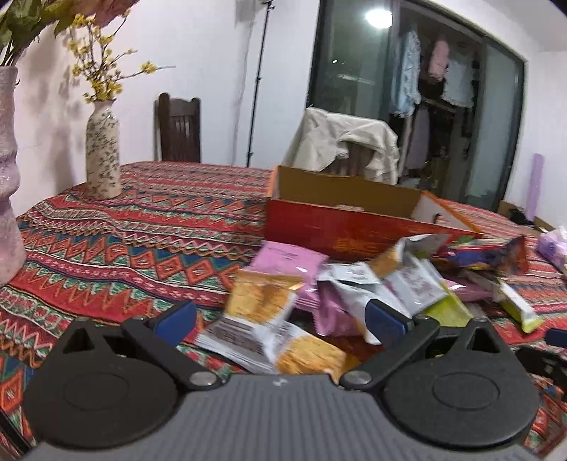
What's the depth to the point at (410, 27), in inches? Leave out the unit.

73.1

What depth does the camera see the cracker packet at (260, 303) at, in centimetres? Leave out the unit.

19.4

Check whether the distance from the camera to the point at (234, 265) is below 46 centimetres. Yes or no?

yes

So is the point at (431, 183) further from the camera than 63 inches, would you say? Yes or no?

yes

